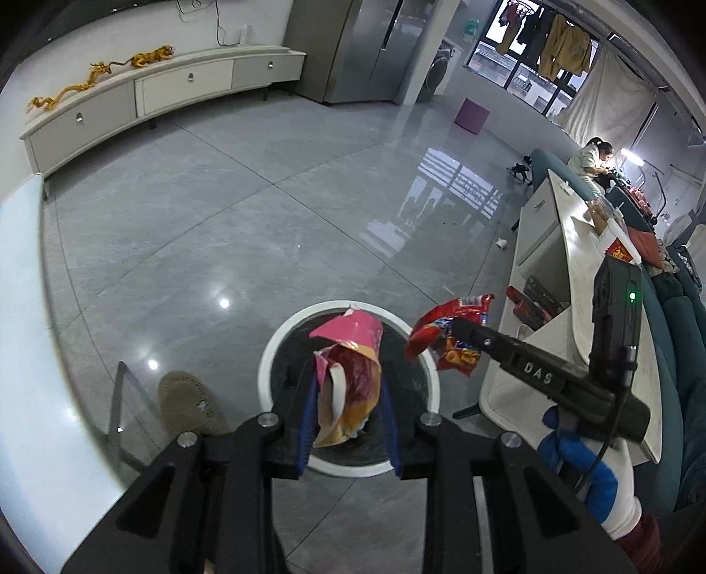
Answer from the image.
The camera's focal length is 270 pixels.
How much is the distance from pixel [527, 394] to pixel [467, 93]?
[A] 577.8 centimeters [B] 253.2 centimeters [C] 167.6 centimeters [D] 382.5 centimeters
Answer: [D] 382.5 centimeters
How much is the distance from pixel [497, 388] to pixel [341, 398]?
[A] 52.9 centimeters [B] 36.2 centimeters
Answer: [A] 52.9 centimeters
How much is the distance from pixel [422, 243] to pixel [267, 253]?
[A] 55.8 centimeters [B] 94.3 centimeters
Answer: [A] 55.8 centimeters
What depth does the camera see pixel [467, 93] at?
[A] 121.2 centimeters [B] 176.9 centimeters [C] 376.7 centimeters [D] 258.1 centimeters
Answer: [D] 258.1 centimeters
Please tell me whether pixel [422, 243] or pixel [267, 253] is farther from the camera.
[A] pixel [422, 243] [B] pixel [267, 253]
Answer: [A] pixel [422, 243]
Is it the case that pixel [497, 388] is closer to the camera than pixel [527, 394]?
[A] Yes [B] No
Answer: [B] No
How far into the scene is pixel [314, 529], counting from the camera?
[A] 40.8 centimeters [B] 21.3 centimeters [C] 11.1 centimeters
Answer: [A] 40.8 centimeters
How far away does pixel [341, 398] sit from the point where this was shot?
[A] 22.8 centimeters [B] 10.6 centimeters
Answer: [B] 10.6 centimeters
